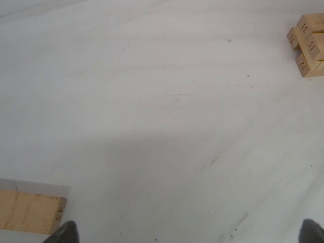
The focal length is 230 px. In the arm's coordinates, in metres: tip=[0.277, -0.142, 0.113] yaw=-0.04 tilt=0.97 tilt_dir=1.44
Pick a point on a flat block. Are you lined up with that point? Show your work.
Flat block: pixel (4, 211)
Where the gripper would land, going straight down: (171, 236)
Gap right in the picture: about -0.125 m
Gap up in the picture: about 0.017 m
Picture right, in the arm's axes = (cos(yaw), sin(yaw)) = (cos(-0.04), sin(-0.04)) = (0.999, -0.040)
Picture up, in the arm's axes = (-sin(yaw), cos(yaw)) = (0.040, 0.999)
Move = gap right * picture right + gap up * picture up = -0.125 * (0.999, -0.040) + 0.017 * (0.040, 0.999) = (-0.124, 0.022) m
Target = tip + move = (0.277, -0.142) + (-0.124, 0.022) = (0.153, -0.120) m
Length of the move = sqrt((-0.124)^2 + 0.022^2) = 0.126 m
Lined up (within 0.02 m)? 0.126 >= 0.02, so no
